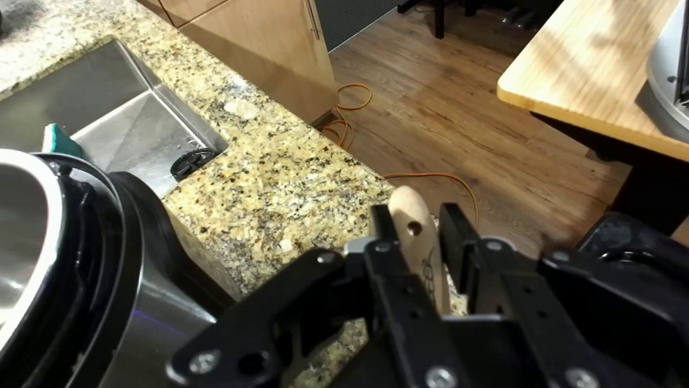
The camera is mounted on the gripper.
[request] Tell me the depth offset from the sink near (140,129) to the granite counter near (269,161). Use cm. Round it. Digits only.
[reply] -36
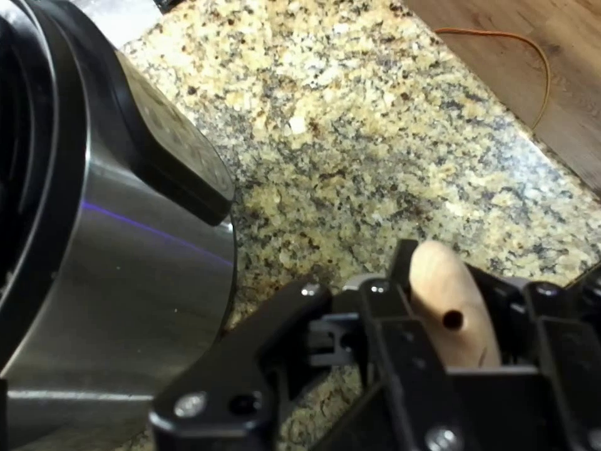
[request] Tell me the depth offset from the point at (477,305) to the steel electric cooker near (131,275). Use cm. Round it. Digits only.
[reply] 8
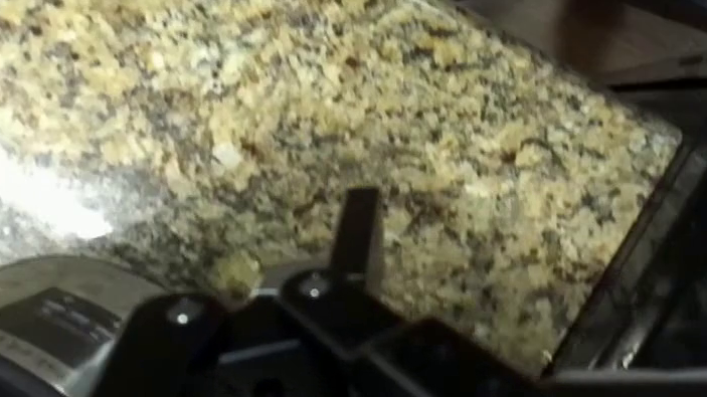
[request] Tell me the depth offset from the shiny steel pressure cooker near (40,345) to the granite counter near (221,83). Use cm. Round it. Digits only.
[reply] 13
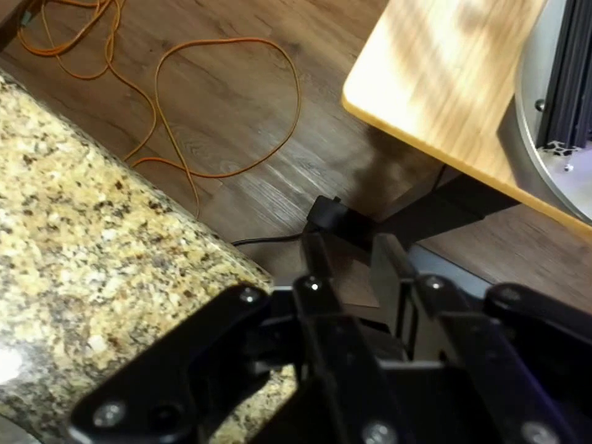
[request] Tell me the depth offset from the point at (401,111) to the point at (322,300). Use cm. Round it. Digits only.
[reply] -28
